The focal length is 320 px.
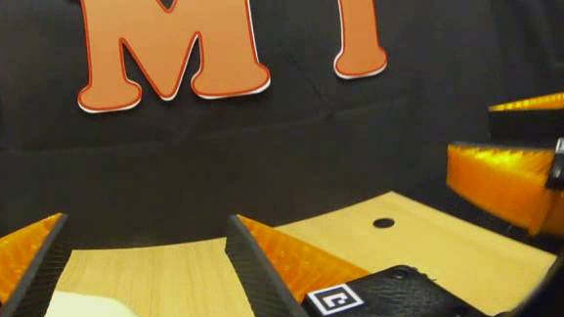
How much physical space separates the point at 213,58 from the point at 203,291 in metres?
0.481

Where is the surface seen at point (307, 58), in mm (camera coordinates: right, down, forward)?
(61, -221, 611)

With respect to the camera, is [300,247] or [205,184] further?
[205,184]

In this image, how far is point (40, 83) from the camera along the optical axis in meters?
0.409

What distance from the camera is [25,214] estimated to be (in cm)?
48.6

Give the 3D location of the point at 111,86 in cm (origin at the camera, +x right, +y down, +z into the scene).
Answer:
(-28.7, -13.6, 46.1)

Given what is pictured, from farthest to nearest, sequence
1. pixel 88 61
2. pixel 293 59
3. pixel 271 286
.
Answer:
pixel 293 59, pixel 88 61, pixel 271 286

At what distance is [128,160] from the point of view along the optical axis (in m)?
0.532

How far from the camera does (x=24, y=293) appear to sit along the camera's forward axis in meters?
0.065

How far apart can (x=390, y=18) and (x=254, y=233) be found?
0.702 meters

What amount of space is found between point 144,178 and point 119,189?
0.056m

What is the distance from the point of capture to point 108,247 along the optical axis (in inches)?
23.52

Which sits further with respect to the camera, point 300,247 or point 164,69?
point 164,69

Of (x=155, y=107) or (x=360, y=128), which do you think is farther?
(x=360, y=128)

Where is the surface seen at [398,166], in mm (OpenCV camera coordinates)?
(316, 40, 803)

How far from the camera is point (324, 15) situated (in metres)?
0.601

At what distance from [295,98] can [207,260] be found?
41.3cm

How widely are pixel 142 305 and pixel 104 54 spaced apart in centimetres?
51.5

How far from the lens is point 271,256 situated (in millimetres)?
121

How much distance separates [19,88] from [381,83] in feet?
2.527

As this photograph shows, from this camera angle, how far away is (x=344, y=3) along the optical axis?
0.599 metres

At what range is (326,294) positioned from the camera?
88 millimetres

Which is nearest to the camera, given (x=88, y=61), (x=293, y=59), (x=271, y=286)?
(x=271, y=286)
